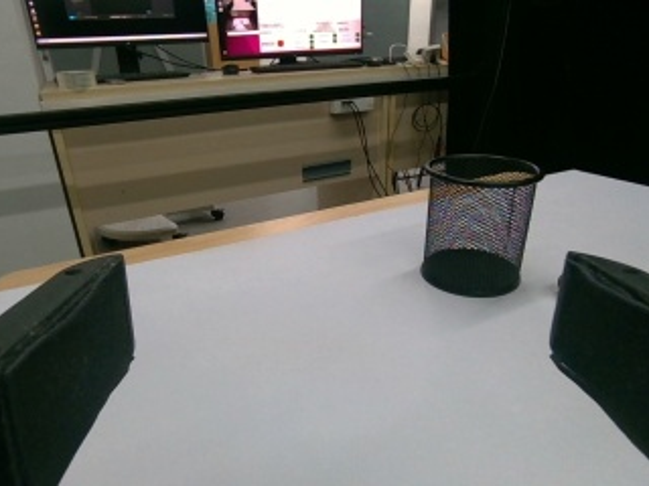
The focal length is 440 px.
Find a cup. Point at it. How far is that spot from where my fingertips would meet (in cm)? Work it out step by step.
Where the fingertips would meet: pixel (330, 271), depth ≈ 11.4 cm
Cup: pixel (479, 223), depth ≈ 33.4 cm
Forward = object depth − fingertip depth = 33.4 − 11.4 = 22.0 cm
Right of the fingertips ≈ 13.2 cm
Down from the fingertips ≈ -2.2 cm
Straight-line distance = √(forward² + right² + down²) = √(22.0² + 13.2² + (-2.2)²) = 25.8 cm
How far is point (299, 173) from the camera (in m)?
1.658
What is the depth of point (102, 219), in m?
1.432
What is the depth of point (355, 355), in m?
0.297
